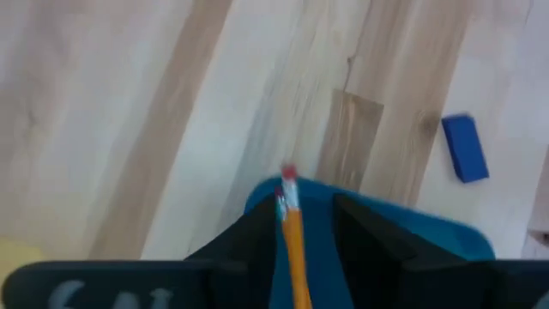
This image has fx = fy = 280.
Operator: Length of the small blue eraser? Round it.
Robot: Around 5 centimetres long.
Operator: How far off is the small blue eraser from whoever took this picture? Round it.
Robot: I'd estimate 20 centimetres.
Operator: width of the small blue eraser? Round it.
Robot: 2 centimetres or so.
